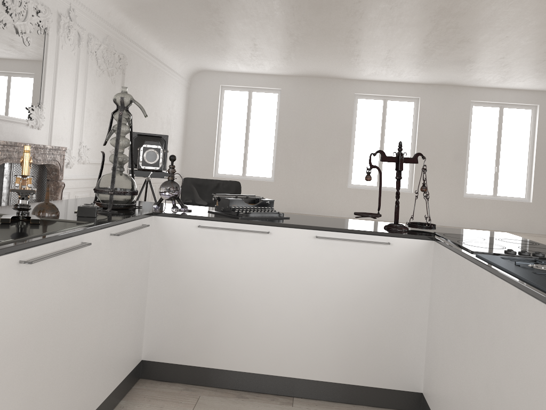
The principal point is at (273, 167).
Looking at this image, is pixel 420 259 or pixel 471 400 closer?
pixel 471 400

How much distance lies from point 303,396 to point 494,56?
29.9ft

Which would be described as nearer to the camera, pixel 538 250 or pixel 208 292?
pixel 538 250

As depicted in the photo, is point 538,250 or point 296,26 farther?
point 296,26

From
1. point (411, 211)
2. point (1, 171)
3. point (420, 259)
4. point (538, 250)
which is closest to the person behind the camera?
point (538, 250)

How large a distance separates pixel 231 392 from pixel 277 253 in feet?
2.46

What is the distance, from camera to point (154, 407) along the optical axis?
7.28 ft

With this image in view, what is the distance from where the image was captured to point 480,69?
35.3 ft

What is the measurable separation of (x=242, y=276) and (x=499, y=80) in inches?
445

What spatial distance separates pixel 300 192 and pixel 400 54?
4.84 meters

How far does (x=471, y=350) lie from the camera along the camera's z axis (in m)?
1.73

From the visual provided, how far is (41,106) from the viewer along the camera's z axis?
6379 mm

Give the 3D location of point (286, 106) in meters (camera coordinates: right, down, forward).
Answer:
(0.37, -1.71, 13.25)

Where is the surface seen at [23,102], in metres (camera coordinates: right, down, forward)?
(-3.19, -0.82, 6.03)

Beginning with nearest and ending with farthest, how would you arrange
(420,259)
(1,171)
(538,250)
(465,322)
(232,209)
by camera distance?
(465,322)
(538,250)
(420,259)
(232,209)
(1,171)

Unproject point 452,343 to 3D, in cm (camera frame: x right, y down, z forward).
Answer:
(74, 73, 195)

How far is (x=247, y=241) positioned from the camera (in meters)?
2.45

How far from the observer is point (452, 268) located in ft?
6.64

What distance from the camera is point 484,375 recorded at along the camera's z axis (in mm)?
1585

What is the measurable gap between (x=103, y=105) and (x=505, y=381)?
26.1 feet

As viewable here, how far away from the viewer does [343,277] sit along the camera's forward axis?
2.41 meters

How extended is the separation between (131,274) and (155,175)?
3909mm

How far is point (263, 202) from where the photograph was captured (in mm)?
2758
